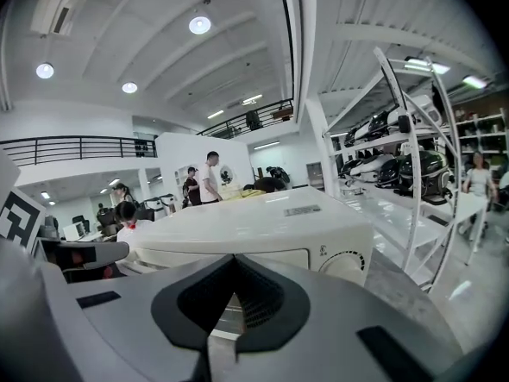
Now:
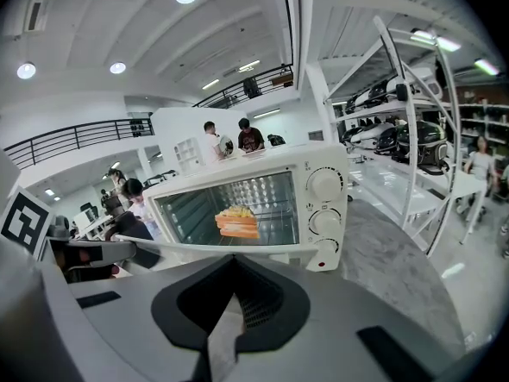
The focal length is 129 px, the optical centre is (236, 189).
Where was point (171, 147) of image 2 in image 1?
[171, 171]
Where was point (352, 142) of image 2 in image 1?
[351, 175]
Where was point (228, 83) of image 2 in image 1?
[231, 114]
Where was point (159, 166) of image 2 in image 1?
[157, 189]
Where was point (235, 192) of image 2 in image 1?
hidden
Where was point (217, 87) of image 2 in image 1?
[222, 118]
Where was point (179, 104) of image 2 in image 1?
[185, 131]
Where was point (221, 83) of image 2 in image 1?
[225, 114]
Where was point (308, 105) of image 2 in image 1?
[307, 138]
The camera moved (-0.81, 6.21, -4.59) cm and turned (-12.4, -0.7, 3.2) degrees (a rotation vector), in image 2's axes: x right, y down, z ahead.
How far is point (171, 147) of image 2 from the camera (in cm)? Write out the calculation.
Same point in image 1: (171, 171)
Lens distortion: too large to triangulate
Estimated depth ~ 387.9 cm
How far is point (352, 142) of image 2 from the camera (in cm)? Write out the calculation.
Same point in image 1: (351, 175)
Lens distortion: too large to triangulate
Estimated depth ~ 131.2 cm
